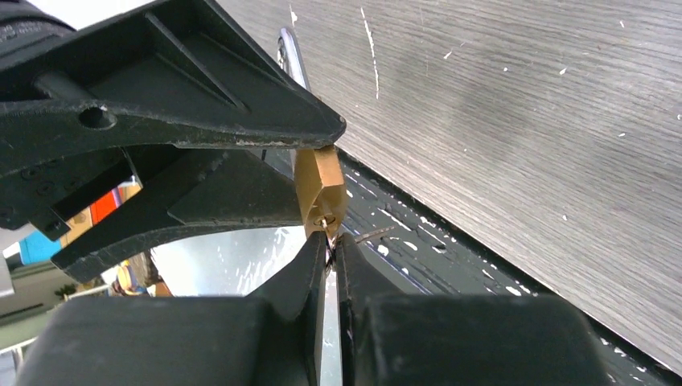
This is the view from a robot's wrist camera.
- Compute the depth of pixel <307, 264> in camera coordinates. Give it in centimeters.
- 10.2 cm
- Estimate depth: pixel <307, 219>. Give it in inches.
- 5.6 in
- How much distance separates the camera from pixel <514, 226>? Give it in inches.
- 9.7 in
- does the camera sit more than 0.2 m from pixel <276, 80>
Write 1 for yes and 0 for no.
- 0
